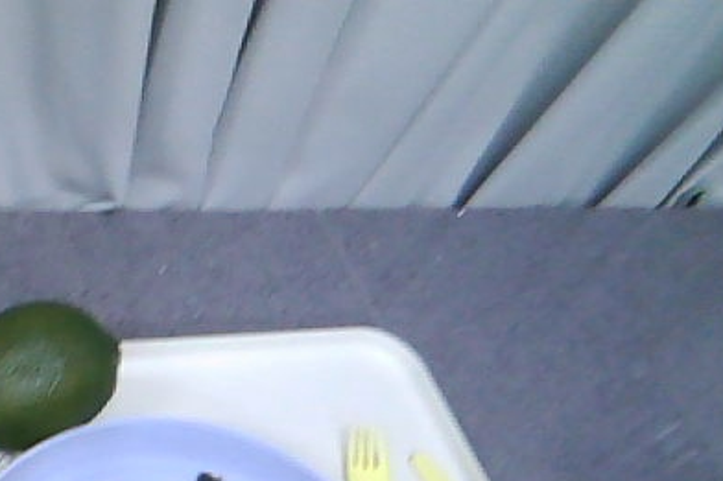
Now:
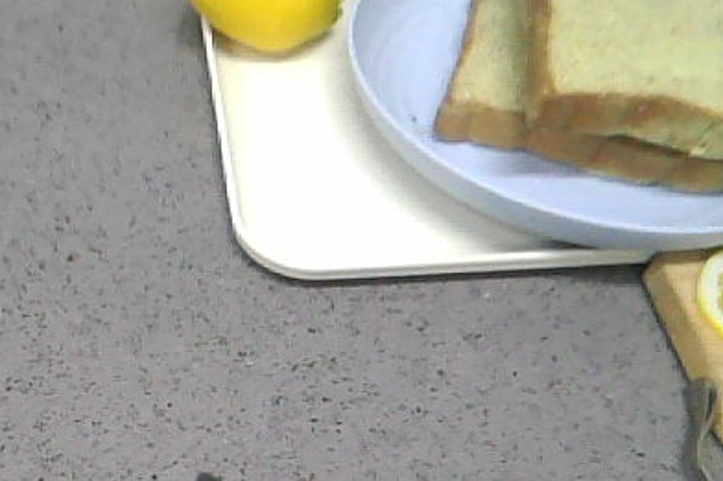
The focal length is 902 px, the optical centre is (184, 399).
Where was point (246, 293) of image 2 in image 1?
out of view
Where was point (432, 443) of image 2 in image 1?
out of view
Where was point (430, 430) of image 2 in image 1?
out of view
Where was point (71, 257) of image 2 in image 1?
out of view
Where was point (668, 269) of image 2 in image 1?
out of view
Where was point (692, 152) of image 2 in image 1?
out of view
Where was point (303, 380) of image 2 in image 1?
out of view
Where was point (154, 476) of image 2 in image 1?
out of view
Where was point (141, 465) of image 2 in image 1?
out of view
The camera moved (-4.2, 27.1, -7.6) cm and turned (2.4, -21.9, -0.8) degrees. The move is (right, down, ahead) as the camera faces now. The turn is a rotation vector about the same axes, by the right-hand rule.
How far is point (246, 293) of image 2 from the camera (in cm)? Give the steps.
In image 1: out of view, so can't triangulate
Depth by eye ≈ 37.9 cm
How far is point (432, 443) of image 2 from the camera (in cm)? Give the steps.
In image 1: out of view, so can't triangulate
Depth by eye ≈ 34.0 cm
